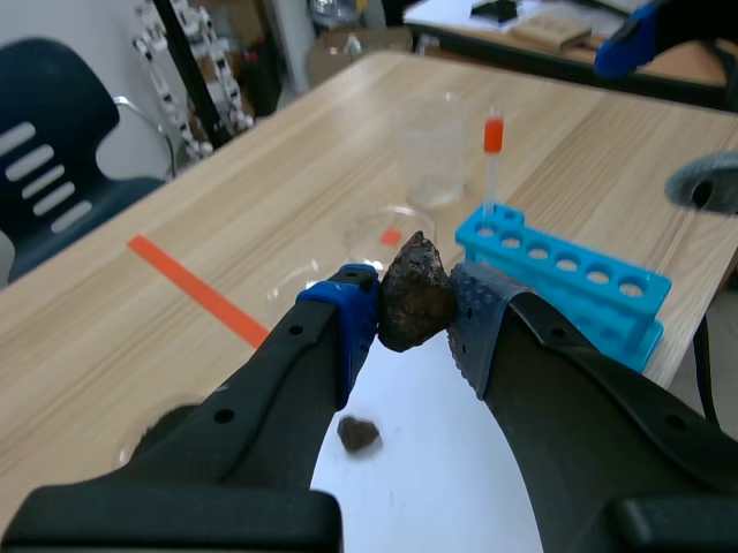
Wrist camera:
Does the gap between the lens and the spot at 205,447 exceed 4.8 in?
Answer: no
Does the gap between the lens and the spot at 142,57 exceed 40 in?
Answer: yes
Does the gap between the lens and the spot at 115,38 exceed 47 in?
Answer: yes
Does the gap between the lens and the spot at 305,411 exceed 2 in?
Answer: yes
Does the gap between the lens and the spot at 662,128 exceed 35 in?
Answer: no
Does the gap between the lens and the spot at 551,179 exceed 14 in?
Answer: yes
